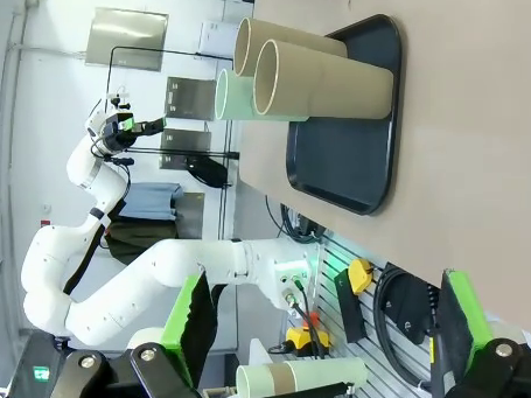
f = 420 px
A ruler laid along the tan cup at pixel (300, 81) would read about 0.168 meters.
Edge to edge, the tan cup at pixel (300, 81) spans 0.072 meters.
